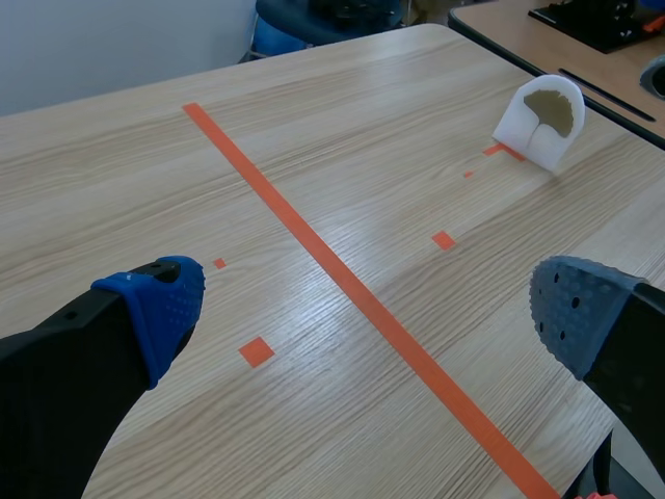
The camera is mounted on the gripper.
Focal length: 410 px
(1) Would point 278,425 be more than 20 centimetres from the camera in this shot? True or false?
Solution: True.
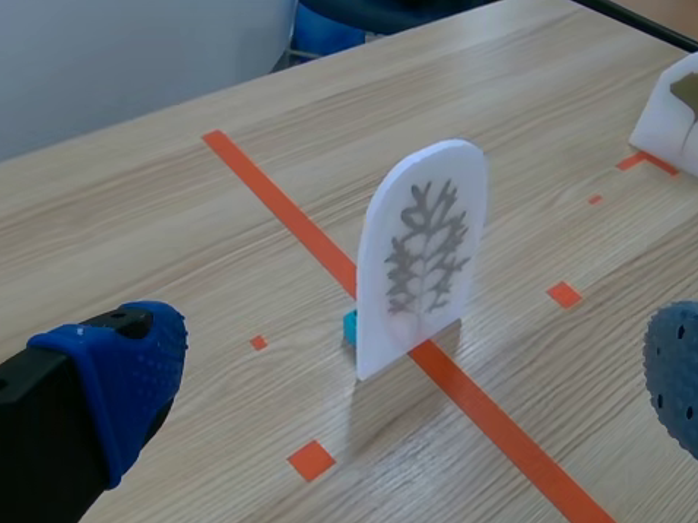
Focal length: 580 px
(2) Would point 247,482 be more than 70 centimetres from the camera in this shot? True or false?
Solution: False.
